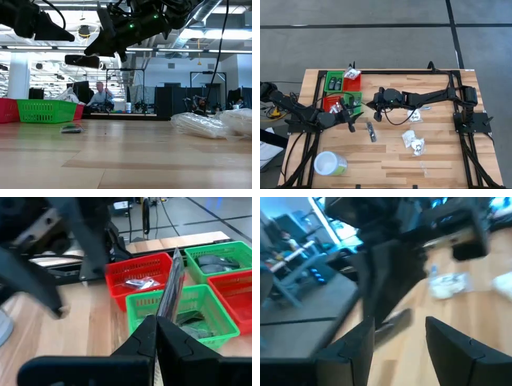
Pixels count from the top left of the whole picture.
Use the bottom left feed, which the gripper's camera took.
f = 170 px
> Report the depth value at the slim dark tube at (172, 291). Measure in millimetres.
134mm.
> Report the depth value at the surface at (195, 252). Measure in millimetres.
410mm.
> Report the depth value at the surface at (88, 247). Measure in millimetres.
116mm.
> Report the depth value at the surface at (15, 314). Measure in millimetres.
393mm.
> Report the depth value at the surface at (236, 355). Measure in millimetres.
257mm.
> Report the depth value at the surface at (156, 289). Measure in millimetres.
324mm.
